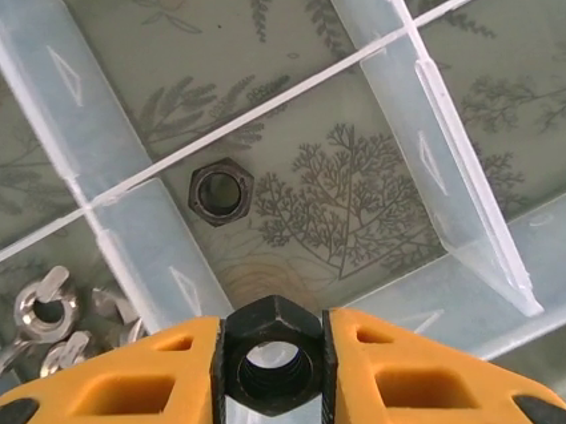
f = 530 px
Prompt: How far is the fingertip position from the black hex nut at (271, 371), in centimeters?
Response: approximately 0.8 centimeters

